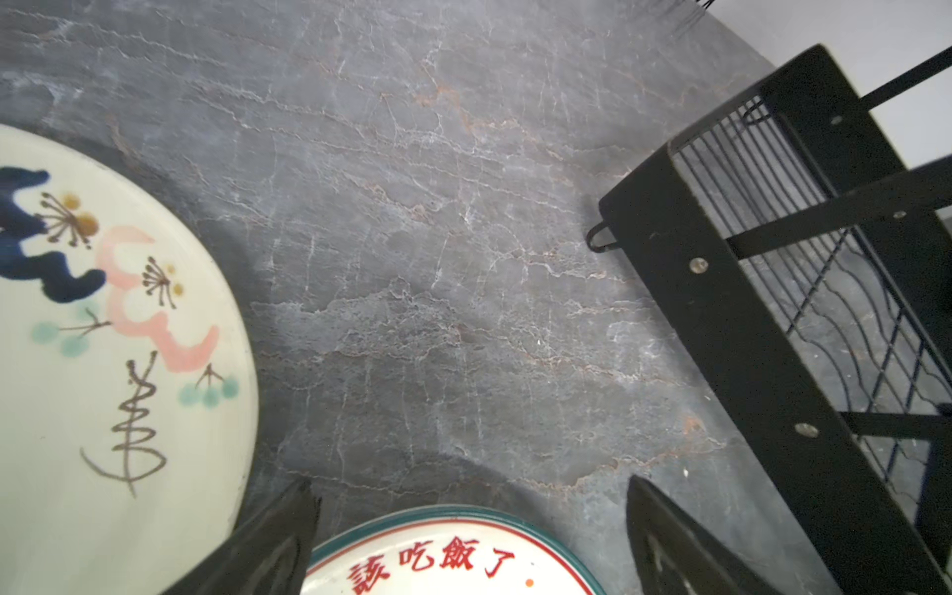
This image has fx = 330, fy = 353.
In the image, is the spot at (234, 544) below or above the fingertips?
below
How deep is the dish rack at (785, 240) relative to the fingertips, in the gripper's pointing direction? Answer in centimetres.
about 8 cm
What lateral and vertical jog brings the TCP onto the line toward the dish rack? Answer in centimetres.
right by 14 cm, then up by 4 cm
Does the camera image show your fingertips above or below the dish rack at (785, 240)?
below
